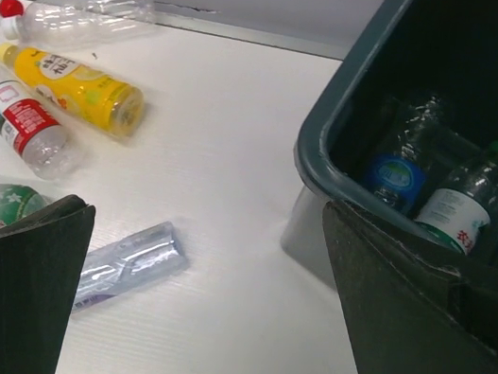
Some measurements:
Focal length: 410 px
If the blue-labelled bottle seen at x=397, y=170 slid straight away from the gripper, which way would it move across this image, left or right? right
Were the photo reflected across its horizontal midline, where would the bin seen at x=489, y=31 end up, right or left? right
If I rotate the picture 270 degrees clockwise, is the gripper above or below the yellow bottle seen at x=96, y=97? above
Hand placement for shoving the yellow bottle seen at x=96, y=97 toward the gripper: right or left side of it, from the camera's view? left
If the camera pans right, does the bin seen at x=489, y=31 leave the frame later or earlier than whatever is at the centre right now? later
Where, left or right, would the blue-labelled bottle seen at x=397, y=170 be in a left-right mirrored copy of the picture? left
